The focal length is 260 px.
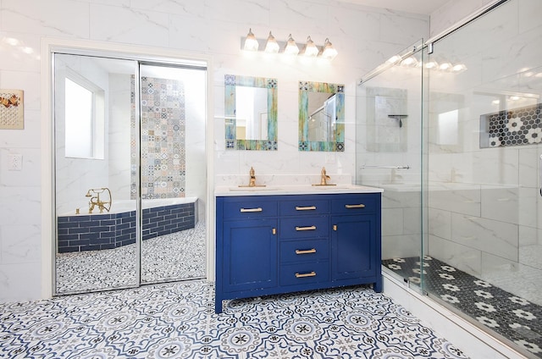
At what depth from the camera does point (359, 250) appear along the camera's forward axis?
2.14m

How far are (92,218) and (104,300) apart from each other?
68cm

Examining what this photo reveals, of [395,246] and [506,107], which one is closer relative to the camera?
[506,107]

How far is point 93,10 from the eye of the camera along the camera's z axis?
6.95ft

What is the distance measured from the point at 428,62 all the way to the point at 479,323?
1840mm

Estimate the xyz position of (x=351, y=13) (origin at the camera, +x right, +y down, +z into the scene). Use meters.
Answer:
(0.82, -1.70, 2.63)

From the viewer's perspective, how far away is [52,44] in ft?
6.73

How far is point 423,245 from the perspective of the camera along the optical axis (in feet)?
6.81

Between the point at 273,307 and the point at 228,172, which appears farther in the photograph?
the point at 228,172

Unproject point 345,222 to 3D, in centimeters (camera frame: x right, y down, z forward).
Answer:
(61, 35, 211)

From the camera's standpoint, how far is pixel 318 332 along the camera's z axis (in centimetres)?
168

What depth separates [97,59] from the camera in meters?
2.21

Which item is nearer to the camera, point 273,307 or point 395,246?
point 273,307

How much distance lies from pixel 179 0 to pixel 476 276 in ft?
11.1

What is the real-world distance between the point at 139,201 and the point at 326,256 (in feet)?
5.58

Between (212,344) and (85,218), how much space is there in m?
1.54

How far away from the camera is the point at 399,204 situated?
2430 mm

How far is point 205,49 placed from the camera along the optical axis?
91.7 inches

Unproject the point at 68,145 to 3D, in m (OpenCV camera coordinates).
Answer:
(-1.72, -0.29, 2.19)

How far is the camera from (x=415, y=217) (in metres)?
2.28

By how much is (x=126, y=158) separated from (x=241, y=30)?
1.57 meters
